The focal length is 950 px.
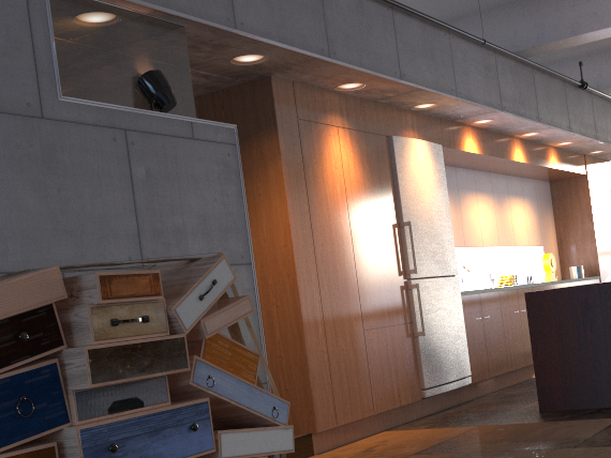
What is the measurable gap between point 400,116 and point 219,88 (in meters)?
1.95

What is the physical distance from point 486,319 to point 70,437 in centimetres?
641

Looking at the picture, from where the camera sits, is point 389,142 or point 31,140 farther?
point 389,142

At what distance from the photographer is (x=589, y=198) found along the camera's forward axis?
41.4 feet

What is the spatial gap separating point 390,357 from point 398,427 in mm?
570

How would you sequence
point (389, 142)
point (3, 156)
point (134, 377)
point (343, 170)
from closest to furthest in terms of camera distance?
point (134, 377) < point (3, 156) < point (343, 170) < point (389, 142)

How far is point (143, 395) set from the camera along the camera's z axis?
3.77 meters

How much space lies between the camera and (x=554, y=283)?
434 inches

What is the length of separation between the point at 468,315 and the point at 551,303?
1789 mm

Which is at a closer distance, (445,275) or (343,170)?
(343,170)

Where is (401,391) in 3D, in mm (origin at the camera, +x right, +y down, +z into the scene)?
(784, 1335, 7721)

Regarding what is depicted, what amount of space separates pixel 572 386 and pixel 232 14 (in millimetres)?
3752

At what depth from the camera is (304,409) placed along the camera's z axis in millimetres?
6731

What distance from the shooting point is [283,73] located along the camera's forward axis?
6886mm

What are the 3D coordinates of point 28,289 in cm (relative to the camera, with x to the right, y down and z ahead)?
(-94, 21, 340)

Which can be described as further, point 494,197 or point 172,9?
point 494,197

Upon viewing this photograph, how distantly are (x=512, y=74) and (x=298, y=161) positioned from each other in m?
3.43

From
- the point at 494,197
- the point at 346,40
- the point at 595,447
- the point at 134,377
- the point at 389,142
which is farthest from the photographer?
the point at 494,197

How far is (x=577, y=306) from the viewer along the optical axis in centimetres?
713

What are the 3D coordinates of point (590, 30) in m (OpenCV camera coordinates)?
(2.85, -2.00, 9.45)

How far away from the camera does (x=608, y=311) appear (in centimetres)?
699

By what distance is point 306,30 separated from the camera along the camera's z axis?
254 inches

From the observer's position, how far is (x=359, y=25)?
7.07 meters
